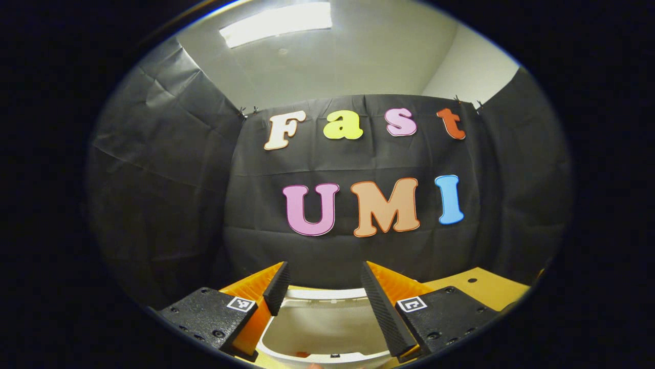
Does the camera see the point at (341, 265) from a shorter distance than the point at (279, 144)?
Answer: Yes
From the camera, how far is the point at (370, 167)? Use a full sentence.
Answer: The distance between the lens and the point at (370, 167) is 785 mm.
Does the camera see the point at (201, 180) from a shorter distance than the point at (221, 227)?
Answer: Yes
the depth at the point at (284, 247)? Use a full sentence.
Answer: Seen from the camera, the point at (284, 247) lies at a depth of 773 mm.
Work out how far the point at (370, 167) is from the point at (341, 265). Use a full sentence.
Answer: A string stretched from the point at (370, 167) to the point at (341, 265) would measure 570 mm.
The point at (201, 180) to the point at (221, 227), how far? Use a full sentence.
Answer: The vector from the point at (201, 180) to the point at (221, 227) has a length of 348 mm.
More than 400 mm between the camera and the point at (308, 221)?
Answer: Yes
